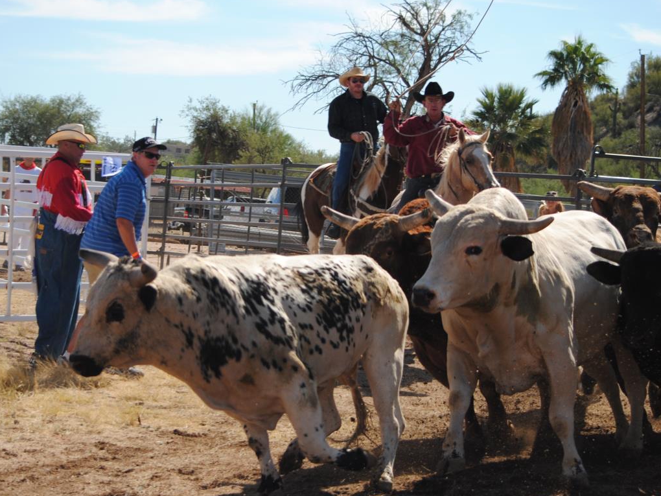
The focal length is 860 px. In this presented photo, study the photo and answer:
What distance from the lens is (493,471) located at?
5870 millimetres

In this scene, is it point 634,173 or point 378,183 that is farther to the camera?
point 634,173

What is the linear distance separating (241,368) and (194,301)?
45 cm

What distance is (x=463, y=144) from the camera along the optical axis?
28.4ft

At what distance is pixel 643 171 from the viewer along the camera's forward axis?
645 inches

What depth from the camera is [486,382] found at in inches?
260

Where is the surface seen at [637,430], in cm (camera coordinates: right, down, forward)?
(229, 137, 645)

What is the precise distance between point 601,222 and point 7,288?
6926 millimetres

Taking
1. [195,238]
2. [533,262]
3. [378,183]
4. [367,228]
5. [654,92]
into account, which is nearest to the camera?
[533,262]

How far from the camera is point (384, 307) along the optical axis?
18.3 ft

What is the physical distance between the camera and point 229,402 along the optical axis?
4.77 m

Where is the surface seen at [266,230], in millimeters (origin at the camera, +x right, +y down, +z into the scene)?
(-1251, -343, 16728)

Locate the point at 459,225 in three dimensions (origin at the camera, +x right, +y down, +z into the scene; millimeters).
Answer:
(822, -141, 5484)

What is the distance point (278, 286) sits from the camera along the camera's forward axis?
5.04 metres

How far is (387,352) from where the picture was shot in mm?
5543

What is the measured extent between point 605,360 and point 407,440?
177 centimetres

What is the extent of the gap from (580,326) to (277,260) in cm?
247

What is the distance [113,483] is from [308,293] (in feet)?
5.98

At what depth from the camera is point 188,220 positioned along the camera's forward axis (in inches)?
658

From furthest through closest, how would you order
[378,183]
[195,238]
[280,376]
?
[195,238] → [378,183] → [280,376]

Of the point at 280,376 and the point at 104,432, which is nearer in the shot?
the point at 280,376

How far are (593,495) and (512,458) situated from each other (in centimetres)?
105

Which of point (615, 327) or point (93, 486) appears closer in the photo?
point (93, 486)
